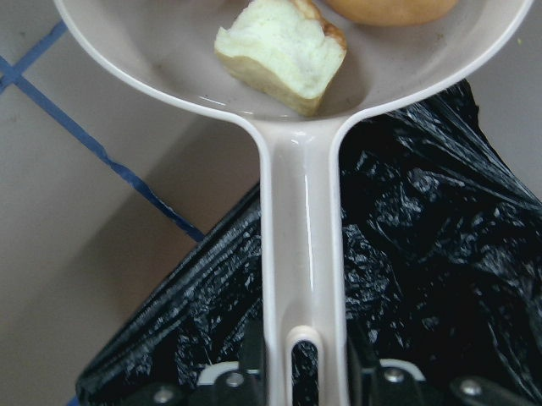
The camera depth at pixel [134, 295] is 37.0 cm.
The depth of pixel [437, 317] is 29.2 cm.
The range from the camera to pixel [487, 216] is 29.2 cm.
Pixel [257, 79] and pixel [134, 295] are 24.7 cm apart.
Pixel [8, 341] lies at a distance from pixel [218, 142] of about 26.4 cm.
Of pixel [257, 79] and pixel [8, 341], the shallower in depth is pixel [257, 79].
